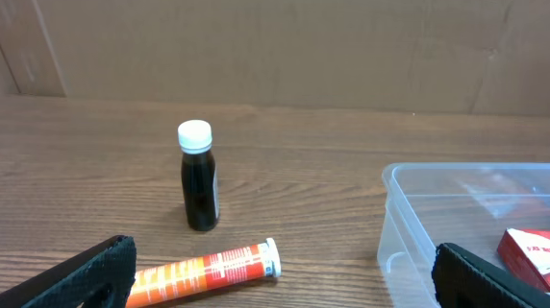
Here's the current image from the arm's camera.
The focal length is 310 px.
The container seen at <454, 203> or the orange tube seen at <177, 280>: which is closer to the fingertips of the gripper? The orange tube
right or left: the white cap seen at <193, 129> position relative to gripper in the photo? Left
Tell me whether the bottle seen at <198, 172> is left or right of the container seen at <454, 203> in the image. Left
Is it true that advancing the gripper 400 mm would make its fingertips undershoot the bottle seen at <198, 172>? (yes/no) No
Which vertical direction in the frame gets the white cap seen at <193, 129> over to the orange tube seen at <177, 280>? Down
